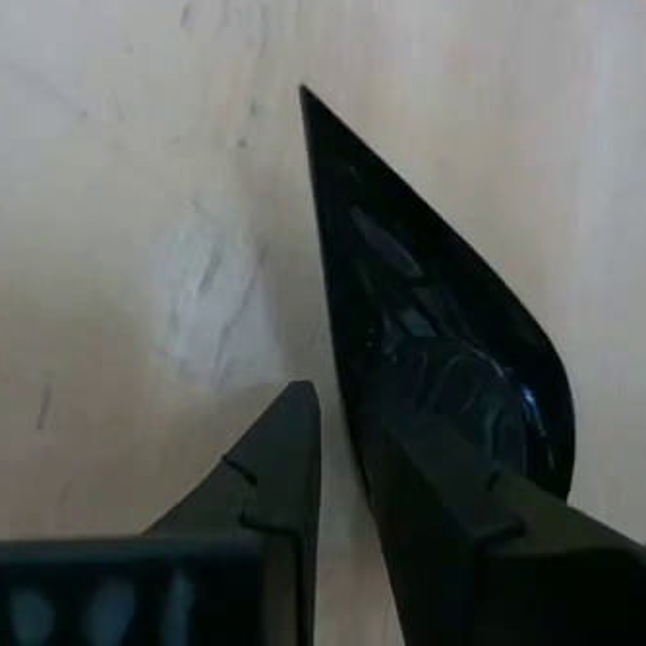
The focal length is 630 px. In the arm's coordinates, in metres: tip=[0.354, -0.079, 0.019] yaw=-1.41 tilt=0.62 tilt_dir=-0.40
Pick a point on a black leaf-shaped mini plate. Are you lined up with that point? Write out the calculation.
Black leaf-shaped mini plate: at (445, 337)
Going straight down, the gripper lands at: (325, 412)
Gap right in the picture ≈ 0.018 m
Gap up in the picture ≈ 0.013 m
Picture right, in the arm's axes = (cos(yaw), sin(yaw)) = (cos(-1.41), sin(-1.41)) = (0.160, -0.987)
Picture up, in the arm's axes = (-sin(yaw), cos(yaw)) = (0.987, 0.160)
Move = gap right × picture right + gap up × picture up = 0.018 × (0.160, -0.987) + 0.013 × (0.987, 0.160) = (0.016, -0.016) m
New position = tip + move = (0.354, -0.079) + (0.016, -0.016) = (0.370, -0.095) m
Length of the move = √(0.016² + (-0.016)²) = 0.023 m
Lined up (within 0.02 m)? 0.023 ≥ 0.02, so no
